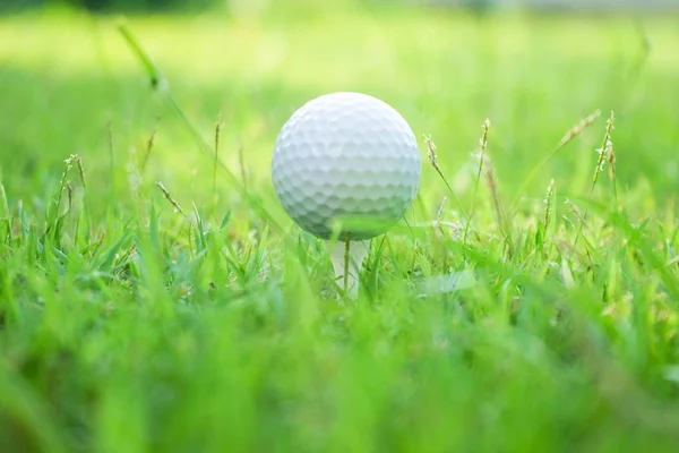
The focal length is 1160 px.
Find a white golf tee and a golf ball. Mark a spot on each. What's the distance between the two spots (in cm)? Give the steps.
White golf tee: pixel (349, 265), depth ≈ 34.0 cm
Golf ball: pixel (346, 167), depth ≈ 32.9 cm
Offset across the image ≈ 2.8 cm
Depth offset = 34.0 − 32.9 = 1.1 cm
Distance = √(offset across the image² + depth offset²) = √(2.8² + 1.1²) = 3.0 cm
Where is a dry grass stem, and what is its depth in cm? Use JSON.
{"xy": [557, 148], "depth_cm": 35.2}
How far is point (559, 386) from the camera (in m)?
0.268
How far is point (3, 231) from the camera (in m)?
0.349
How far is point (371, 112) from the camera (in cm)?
33.7
